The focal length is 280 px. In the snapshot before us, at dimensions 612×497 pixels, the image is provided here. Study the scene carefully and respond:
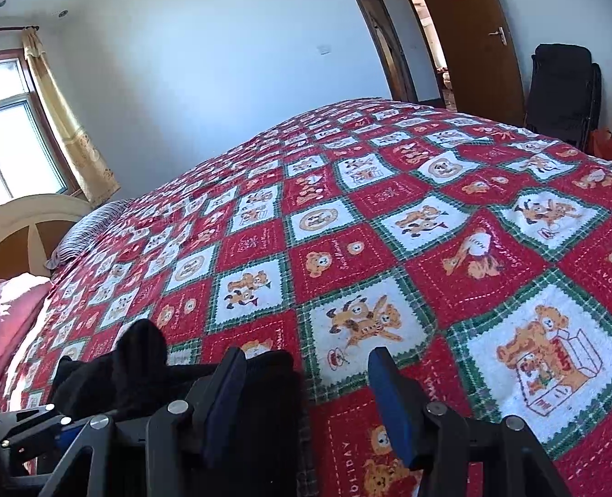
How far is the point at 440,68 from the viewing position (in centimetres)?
343.0

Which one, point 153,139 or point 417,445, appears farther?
point 153,139

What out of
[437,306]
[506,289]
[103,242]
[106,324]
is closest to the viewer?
[506,289]

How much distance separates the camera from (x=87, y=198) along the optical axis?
156.1cm

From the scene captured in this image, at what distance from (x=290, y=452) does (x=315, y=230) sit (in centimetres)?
25.2

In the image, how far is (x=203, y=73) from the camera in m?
1.900

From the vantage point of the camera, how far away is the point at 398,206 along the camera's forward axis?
31.3 cm

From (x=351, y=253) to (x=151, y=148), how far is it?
8.204ft

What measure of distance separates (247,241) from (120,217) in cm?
124.0

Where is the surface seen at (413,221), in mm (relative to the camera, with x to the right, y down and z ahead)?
(110, -30, 275)

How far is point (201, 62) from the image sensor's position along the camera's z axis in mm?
1845

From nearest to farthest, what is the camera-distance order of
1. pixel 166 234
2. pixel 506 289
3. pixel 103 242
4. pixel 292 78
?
pixel 506 289 → pixel 166 234 → pixel 103 242 → pixel 292 78

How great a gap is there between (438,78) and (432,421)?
15.571 feet

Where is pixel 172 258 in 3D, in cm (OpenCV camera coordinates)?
(-23.4, 1.4, 45.5)

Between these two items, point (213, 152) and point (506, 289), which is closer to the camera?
point (506, 289)

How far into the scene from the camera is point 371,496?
0.091 metres

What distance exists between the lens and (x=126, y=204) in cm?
143.2

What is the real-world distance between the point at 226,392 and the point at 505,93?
262.4 centimetres

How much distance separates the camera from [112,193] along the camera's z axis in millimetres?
1678

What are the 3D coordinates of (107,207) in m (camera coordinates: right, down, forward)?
(-1.165, -0.276, 1.343)

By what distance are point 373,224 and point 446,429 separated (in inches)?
10.19

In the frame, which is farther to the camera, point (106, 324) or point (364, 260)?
point (106, 324)

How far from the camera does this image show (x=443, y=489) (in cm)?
3.8
